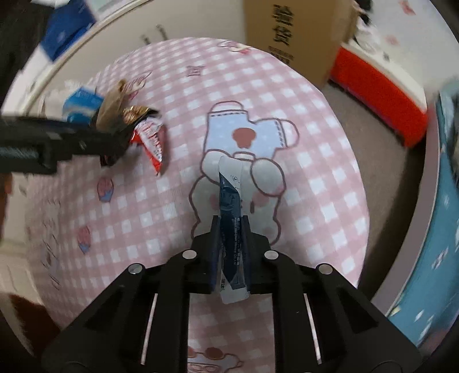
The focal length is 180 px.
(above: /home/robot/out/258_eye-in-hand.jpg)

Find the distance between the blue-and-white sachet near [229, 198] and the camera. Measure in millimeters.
~121 mm
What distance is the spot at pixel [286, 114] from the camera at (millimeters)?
~155 mm
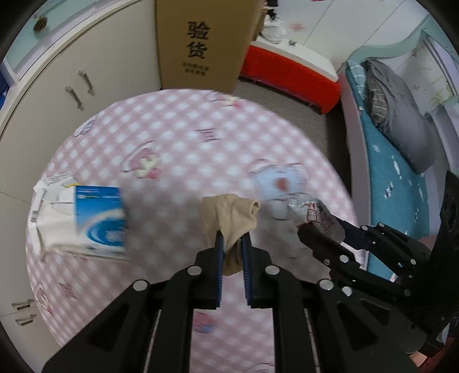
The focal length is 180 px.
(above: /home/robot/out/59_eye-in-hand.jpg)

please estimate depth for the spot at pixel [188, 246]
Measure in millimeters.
~189 mm
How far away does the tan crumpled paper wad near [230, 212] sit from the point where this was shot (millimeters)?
~122 mm
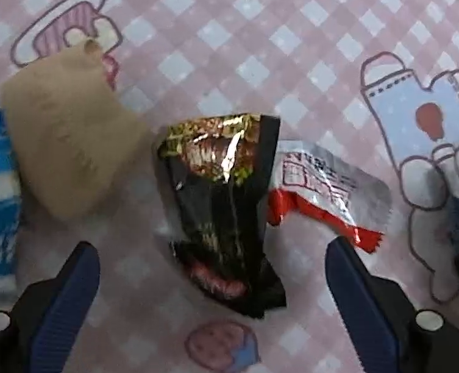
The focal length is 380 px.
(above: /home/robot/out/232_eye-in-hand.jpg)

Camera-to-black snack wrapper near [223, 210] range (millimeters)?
~135 mm
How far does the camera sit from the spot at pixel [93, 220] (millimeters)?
~146 mm
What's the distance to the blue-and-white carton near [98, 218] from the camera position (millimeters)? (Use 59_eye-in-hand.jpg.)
~143 mm
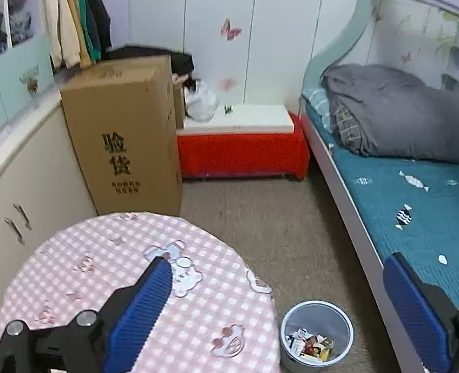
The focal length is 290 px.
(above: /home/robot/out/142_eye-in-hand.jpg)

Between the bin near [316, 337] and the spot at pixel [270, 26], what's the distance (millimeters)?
~1659 mm
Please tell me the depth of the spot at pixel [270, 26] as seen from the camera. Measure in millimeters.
~1520 mm
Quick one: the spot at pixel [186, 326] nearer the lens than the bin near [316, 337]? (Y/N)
Y
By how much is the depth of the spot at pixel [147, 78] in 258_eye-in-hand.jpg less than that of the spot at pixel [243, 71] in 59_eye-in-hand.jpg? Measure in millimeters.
857 mm
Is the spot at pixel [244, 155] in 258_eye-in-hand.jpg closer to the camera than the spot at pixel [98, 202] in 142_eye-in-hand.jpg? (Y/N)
Y
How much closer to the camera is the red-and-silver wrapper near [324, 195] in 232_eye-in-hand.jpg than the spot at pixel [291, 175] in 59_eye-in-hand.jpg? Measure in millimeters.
88 mm
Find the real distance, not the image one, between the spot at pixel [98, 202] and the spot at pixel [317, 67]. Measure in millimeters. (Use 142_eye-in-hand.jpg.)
~1538 mm
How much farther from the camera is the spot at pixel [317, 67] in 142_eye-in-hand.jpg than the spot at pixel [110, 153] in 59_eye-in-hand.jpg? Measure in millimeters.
1466 mm
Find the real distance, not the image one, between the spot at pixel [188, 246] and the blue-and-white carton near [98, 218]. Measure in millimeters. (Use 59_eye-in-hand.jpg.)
~105 mm
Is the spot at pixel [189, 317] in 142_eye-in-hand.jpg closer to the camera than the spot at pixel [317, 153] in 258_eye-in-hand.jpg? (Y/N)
N
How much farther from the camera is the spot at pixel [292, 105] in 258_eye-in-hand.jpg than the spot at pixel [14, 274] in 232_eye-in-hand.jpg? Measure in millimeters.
21 mm
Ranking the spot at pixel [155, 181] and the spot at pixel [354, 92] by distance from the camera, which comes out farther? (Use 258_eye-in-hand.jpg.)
the spot at pixel [354, 92]
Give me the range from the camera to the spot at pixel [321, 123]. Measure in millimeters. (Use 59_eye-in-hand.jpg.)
~1256 mm
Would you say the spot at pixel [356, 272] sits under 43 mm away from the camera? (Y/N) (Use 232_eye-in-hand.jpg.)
N
